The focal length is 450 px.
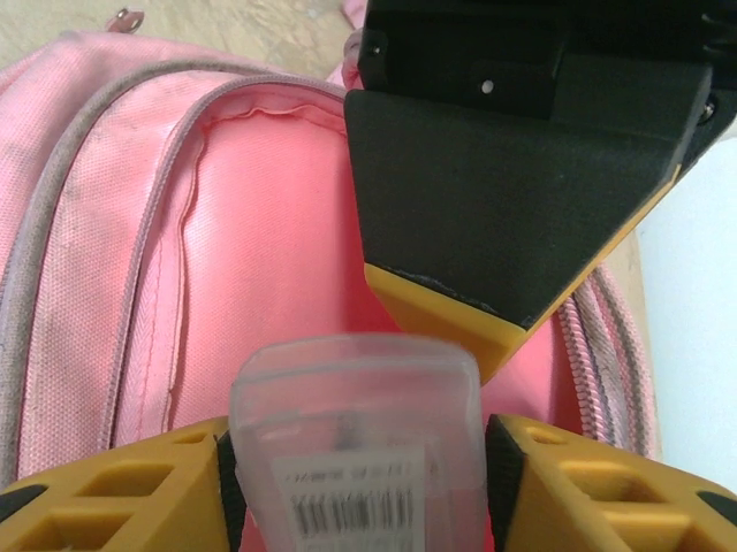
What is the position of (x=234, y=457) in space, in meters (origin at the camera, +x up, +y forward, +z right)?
(-0.032, 0.079, -0.024)

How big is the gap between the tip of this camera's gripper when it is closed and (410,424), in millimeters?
28

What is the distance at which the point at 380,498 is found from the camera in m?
0.074

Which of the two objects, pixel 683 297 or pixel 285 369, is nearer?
pixel 285 369

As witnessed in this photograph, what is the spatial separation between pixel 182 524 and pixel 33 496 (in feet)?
0.068

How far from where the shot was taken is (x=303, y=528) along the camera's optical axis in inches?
3.06

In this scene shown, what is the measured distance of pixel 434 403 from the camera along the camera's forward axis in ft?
0.225

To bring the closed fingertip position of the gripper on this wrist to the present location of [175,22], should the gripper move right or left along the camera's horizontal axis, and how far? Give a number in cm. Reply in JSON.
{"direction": "left", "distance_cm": 11.4}

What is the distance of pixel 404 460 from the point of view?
71 mm

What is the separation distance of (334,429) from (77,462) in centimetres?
4.1

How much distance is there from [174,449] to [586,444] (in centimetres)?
7.0

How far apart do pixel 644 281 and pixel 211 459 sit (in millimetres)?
662

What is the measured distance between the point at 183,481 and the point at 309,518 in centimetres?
2.3

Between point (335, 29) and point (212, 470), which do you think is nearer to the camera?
point (212, 470)

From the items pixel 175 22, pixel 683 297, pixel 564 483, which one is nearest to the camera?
pixel 564 483

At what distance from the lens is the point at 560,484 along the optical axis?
2.53 inches

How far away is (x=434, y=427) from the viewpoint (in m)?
0.069

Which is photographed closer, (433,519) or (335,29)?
(433,519)

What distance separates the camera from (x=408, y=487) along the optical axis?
7.3cm

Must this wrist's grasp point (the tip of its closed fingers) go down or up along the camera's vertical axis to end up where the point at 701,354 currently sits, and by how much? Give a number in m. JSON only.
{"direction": "down", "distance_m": 0.061}

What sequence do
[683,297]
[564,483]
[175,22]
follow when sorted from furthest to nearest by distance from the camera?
[683,297] → [175,22] → [564,483]

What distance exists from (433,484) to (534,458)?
0.017 m

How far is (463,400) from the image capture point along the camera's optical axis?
2.73 inches

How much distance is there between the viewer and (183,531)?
6.3cm

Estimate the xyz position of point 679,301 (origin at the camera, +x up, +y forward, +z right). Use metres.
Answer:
(-0.035, 0.566, 0.393)

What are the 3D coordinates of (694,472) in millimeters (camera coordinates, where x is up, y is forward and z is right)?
(-232, 523, 381)

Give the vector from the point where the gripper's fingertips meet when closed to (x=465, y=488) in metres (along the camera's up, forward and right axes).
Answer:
(0.000, -0.019, 0.015)
